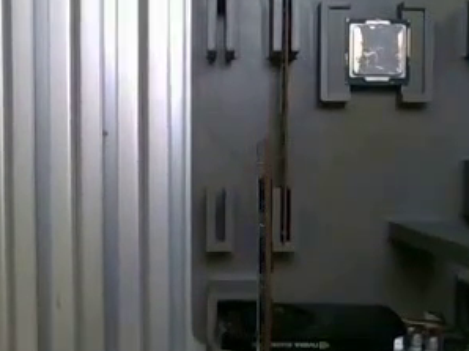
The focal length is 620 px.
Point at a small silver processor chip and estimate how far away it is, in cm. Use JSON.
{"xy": [378, 41], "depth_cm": 34.7}
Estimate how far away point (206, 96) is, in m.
0.359
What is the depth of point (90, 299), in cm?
36.9
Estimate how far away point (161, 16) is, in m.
0.362
